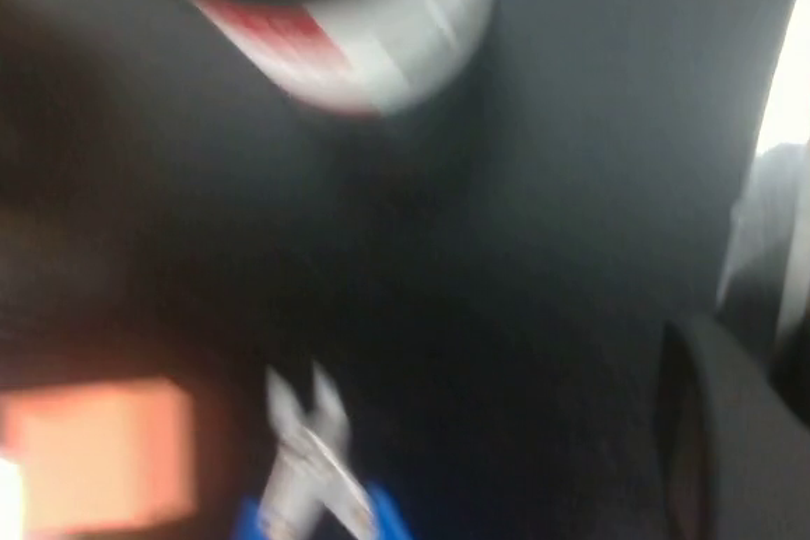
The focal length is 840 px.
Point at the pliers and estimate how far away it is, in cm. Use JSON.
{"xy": [312, 483], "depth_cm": 30.8}
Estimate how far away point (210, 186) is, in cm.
36.1
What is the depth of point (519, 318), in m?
0.330
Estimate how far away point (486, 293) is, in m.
0.335
